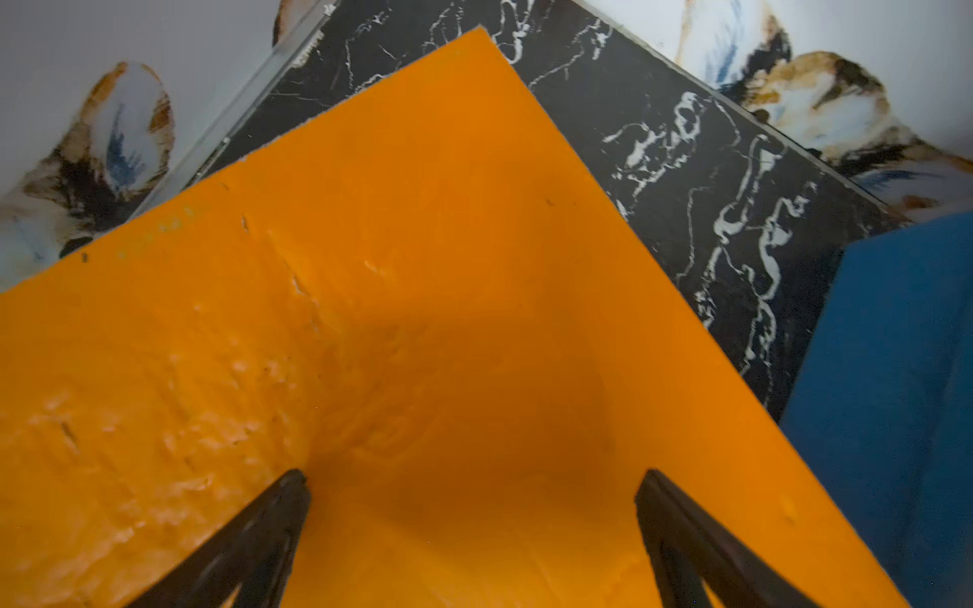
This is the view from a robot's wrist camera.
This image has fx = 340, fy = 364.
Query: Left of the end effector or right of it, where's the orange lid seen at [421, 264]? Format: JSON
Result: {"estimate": "left"}
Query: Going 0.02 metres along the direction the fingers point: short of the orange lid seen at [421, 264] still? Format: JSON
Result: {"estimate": true}
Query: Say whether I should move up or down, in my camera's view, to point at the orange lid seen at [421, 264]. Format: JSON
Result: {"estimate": "up"}
